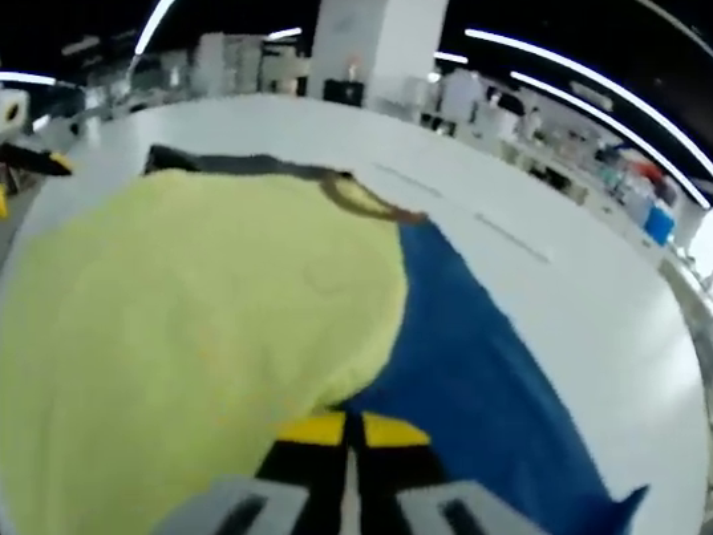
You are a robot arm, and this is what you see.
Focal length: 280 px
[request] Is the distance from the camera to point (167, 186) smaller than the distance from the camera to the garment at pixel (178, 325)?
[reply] No.
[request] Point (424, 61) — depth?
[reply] 256.5 cm.
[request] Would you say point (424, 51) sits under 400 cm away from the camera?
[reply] Yes.
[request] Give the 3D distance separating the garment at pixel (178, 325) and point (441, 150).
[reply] 66.4 cm.
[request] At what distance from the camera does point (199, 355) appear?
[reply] 12.3 cm.
